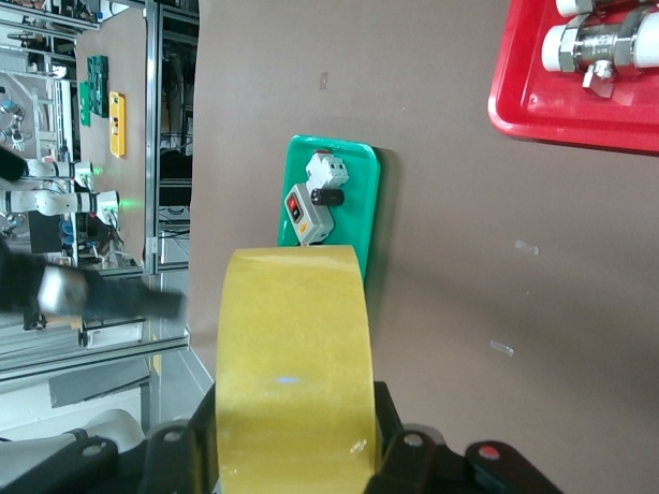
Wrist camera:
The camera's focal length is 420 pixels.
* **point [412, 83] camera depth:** 59.6 cm.
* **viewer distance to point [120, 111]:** 224.6 cm.
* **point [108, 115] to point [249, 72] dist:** 198.2 cm.
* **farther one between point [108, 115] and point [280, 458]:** Point [108, 115].
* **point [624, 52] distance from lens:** 34.4 cm.
